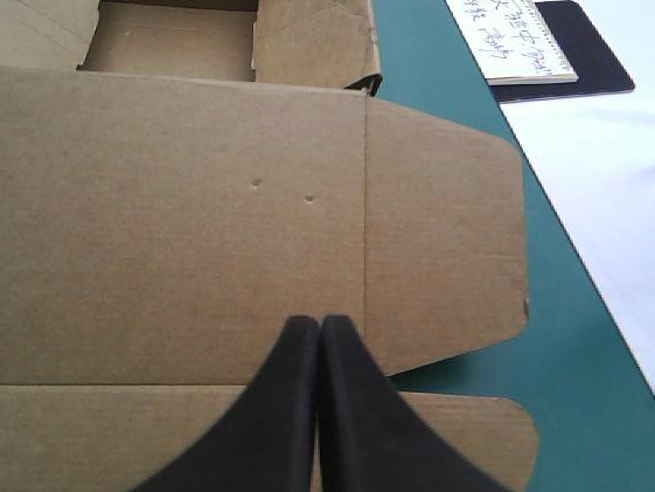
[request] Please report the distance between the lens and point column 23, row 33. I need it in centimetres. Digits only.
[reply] 39.7
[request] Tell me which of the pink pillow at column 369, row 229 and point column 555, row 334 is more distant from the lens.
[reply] not in frame
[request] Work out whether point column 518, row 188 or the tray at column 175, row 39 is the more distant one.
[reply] tray at column 175, row 39
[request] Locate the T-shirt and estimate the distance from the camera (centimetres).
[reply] not visible
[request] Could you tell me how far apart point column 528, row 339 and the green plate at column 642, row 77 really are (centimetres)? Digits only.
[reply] green plate not found
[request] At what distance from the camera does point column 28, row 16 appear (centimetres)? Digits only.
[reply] 40.3
